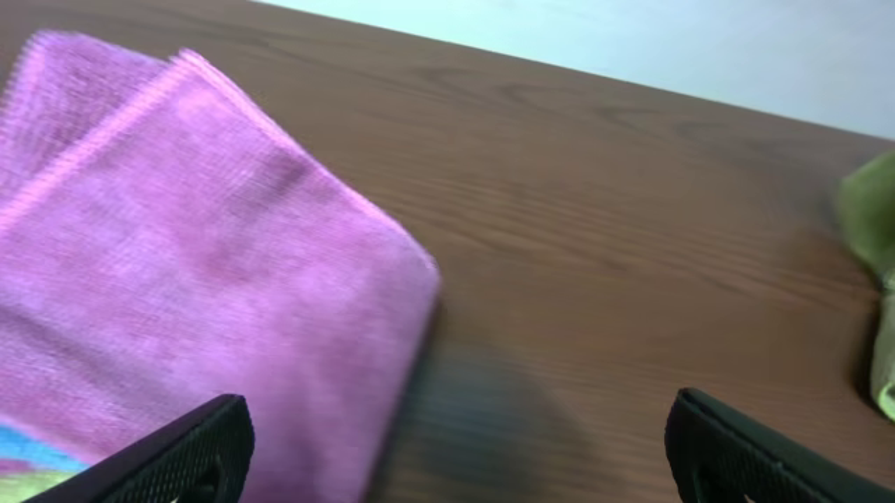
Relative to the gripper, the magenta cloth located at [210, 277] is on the left.
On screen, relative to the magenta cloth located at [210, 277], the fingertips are lower.
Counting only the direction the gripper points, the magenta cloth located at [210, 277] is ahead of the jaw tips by 7 cm.
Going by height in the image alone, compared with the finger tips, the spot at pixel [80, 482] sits lower.
